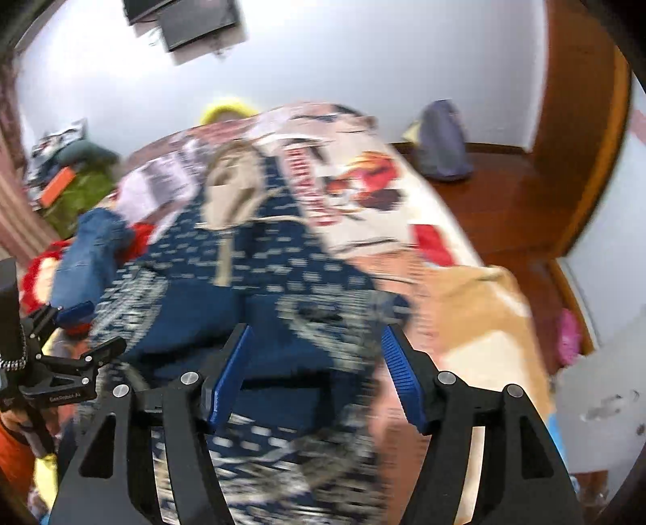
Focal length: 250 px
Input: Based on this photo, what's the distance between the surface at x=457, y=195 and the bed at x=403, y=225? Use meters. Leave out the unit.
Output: 1.009
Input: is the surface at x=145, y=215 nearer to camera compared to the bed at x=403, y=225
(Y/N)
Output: N
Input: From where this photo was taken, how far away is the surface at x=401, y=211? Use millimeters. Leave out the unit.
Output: 409
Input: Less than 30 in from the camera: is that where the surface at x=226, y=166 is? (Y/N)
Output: Y
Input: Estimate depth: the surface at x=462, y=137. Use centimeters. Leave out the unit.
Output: 107.6
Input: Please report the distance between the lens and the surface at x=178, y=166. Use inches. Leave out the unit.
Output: 21.0
